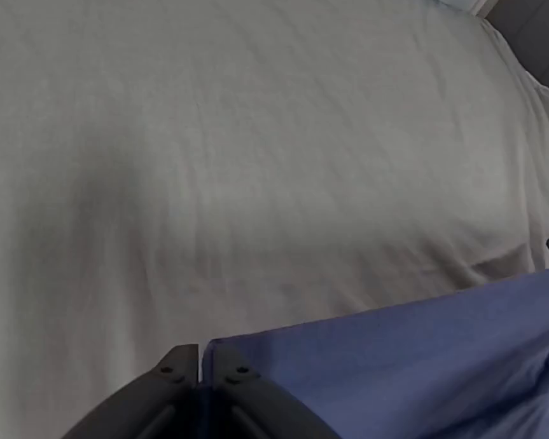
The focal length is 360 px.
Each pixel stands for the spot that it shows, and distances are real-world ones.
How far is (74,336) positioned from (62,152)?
16.1cm

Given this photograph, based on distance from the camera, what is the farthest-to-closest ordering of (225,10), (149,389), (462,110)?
(462,110) > (225,10) > (149,389)

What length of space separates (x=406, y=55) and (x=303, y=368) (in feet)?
2.030

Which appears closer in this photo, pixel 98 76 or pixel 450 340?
pixel 450 340

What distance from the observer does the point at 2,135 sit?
0.257 metres

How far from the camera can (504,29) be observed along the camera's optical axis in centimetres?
91.5

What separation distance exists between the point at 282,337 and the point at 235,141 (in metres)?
0.248

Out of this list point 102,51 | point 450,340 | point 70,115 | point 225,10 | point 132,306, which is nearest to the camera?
point 450,340

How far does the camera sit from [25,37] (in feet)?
1.021

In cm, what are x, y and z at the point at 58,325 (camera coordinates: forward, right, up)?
(22.1, -15.2, -8.0)

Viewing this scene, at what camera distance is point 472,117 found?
1.904 ft

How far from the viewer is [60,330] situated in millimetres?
220

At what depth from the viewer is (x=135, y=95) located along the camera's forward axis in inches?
13.04

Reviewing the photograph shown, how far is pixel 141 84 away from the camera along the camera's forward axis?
341 mm

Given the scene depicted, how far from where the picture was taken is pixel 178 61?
1.234 ft

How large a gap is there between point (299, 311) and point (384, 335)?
0.150 metres

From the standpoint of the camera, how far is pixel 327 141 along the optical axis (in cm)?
40.2

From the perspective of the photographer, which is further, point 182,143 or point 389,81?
point 389,81

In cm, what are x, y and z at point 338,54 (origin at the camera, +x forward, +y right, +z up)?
(50.2, 10.3, 24.3)

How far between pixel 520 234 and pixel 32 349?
626 millimetres

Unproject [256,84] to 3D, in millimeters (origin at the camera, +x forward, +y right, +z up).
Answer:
(403, -18, 158)

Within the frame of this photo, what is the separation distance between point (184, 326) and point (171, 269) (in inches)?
1.81

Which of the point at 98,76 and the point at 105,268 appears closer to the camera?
the point at 105,268
